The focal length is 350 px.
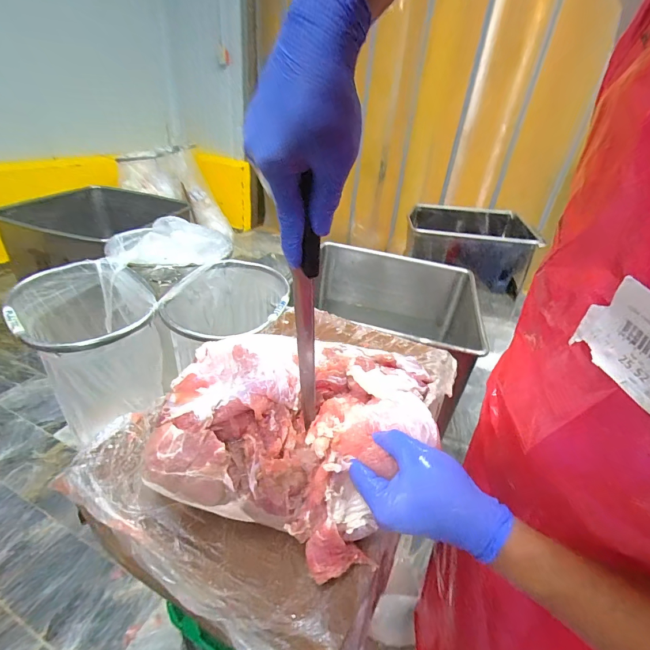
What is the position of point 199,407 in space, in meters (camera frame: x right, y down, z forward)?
(-0.132, 0.086, 0.367)

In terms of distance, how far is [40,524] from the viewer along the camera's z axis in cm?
105.5

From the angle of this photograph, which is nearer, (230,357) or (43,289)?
(230,357)

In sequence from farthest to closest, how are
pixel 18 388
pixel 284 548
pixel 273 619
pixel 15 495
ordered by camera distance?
pixel 18 388 > pixel 15 495 > pixel 284 548 > pixel 273 619

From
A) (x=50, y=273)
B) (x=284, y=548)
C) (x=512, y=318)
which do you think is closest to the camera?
(x=284, y=548)

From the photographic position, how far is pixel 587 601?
9.67 inches

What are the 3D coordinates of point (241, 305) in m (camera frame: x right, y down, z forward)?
(-0.270, -0.062, 1.124)

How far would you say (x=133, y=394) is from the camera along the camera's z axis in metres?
0.919

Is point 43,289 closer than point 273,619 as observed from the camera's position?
No

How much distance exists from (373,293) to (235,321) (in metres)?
0.682

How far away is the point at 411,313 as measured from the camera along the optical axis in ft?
5.142

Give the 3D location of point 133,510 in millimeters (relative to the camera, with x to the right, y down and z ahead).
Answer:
(-232, 225, 423)

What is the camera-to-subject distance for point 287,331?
2.645 ft

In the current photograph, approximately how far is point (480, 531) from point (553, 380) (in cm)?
13.5

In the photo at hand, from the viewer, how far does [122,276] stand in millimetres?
883

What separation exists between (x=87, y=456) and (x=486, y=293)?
106.44 inches

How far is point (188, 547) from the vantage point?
39.9cm

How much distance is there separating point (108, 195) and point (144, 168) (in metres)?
0.579

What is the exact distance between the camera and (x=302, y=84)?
0.237 m

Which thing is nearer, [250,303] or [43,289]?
[43,289]

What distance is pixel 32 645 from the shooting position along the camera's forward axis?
2.735 ft

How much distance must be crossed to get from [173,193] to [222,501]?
2679 millimetres

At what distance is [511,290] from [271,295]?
2.187 meters
